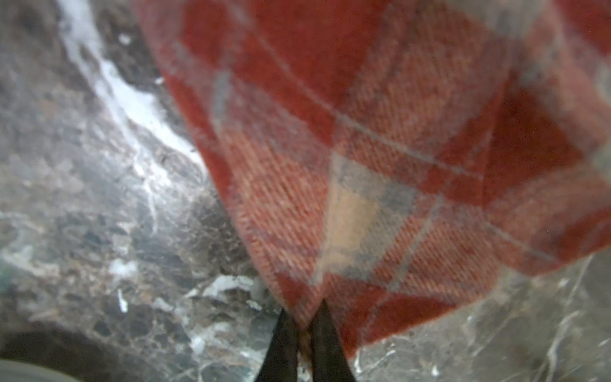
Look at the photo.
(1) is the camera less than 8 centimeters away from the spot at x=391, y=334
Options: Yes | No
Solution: No
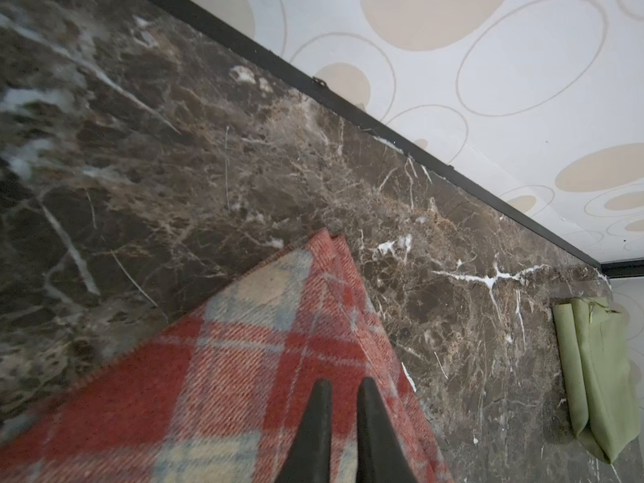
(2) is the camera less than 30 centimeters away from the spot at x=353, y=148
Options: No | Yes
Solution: Yes
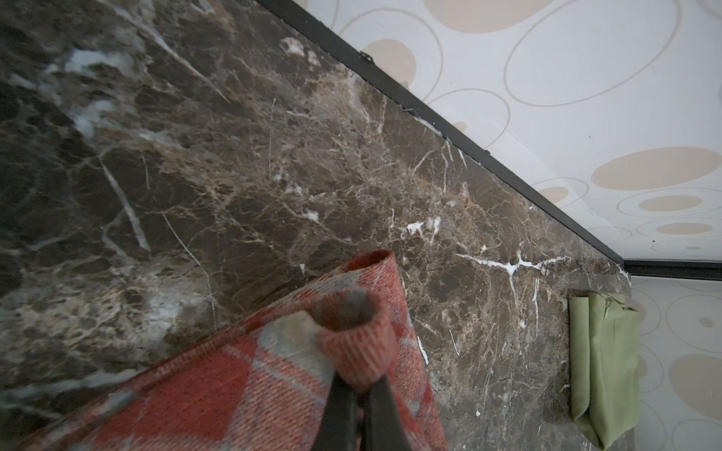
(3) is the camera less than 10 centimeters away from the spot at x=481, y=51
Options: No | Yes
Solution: No
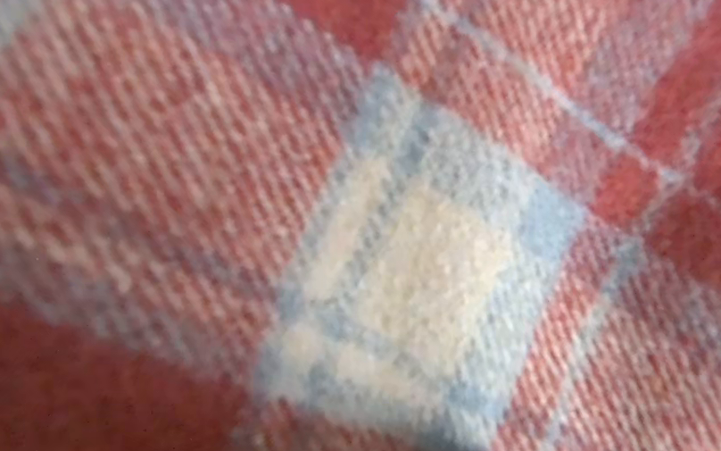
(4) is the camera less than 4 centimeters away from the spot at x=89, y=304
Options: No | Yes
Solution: No
